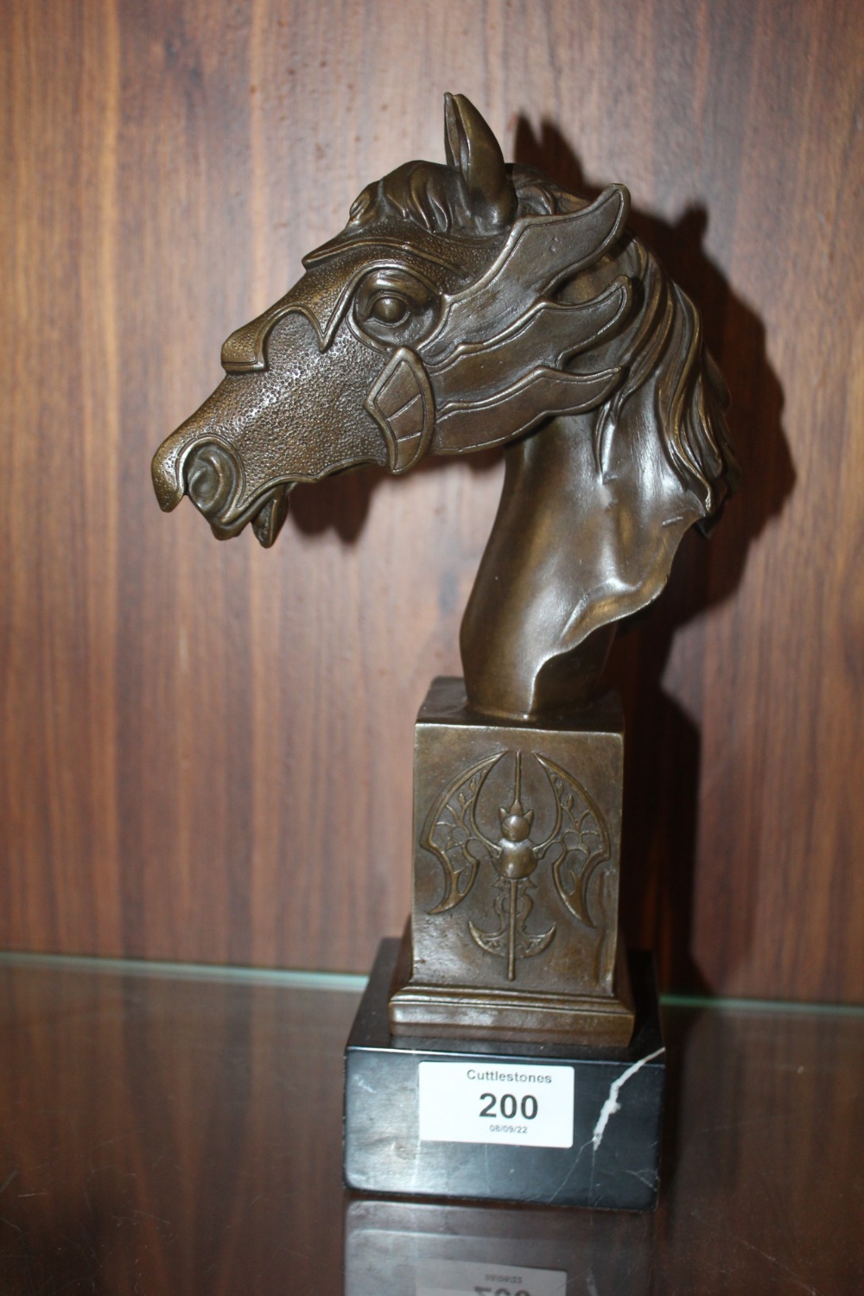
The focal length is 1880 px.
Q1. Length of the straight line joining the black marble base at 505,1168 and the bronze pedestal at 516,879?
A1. 85 millimetres

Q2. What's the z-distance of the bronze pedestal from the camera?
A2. 554 millimetres

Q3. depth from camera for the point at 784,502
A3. 657 millimetres

